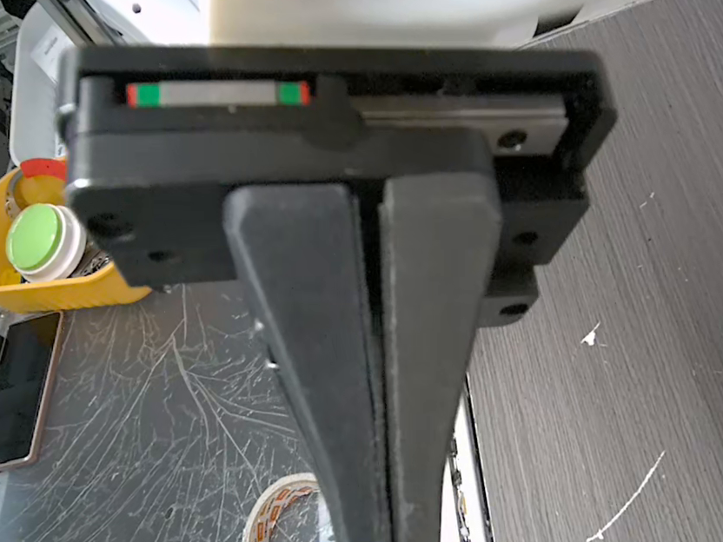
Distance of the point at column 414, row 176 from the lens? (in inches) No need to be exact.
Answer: 4 in.
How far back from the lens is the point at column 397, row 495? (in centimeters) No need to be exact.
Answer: 9 cm.
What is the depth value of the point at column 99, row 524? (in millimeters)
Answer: 511 mm.
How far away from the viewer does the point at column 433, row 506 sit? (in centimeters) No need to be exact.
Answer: 9 cm.
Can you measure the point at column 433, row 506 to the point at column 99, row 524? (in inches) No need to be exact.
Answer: 20 in.
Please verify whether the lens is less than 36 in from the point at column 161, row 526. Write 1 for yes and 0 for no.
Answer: 1
